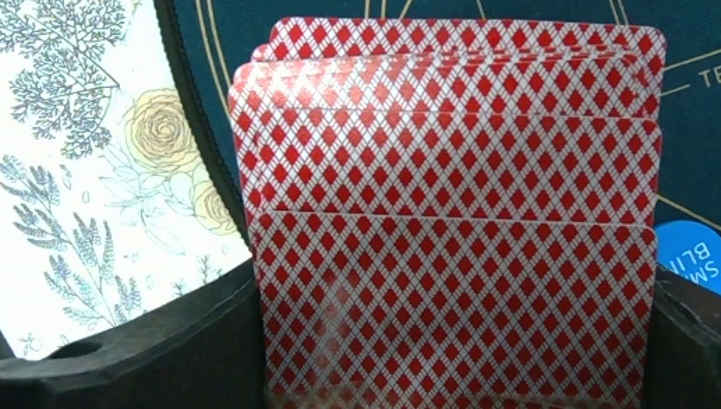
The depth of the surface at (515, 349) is 3.8 inches.
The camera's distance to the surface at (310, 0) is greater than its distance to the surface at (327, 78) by 7.0 inches.
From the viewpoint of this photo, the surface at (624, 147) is 3.4 inches away.
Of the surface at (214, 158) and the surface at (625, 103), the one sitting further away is the surface at (214, 158).
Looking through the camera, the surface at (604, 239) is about 3.5 inches away.
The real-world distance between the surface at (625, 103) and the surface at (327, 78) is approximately 1.8 inches.
